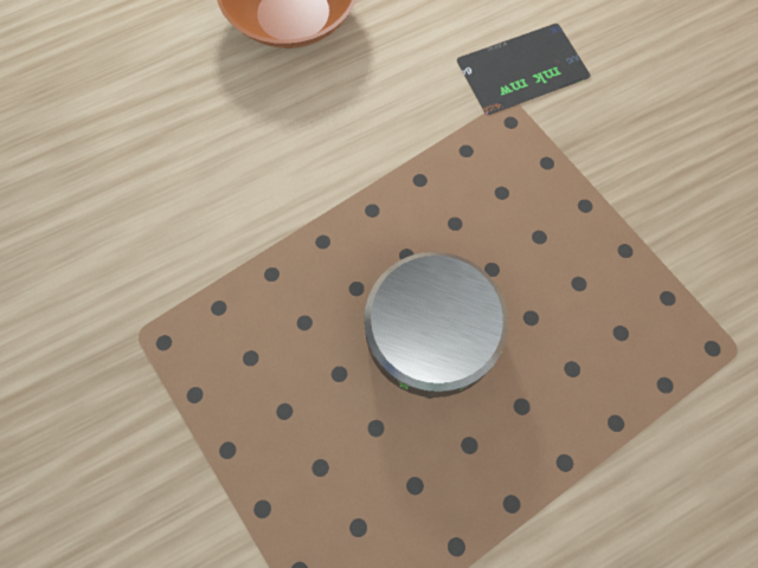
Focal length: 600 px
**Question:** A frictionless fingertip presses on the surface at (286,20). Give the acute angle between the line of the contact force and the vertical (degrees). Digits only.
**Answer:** 0

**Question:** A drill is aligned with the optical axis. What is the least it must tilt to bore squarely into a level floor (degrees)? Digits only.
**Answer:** 19

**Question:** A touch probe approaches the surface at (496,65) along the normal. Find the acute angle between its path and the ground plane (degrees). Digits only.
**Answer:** 90

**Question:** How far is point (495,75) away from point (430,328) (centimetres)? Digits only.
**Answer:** 21.2

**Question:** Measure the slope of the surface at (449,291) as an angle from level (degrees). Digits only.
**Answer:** 0

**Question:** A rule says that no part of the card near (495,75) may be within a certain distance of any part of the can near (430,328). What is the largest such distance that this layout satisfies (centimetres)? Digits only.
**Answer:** 12.5

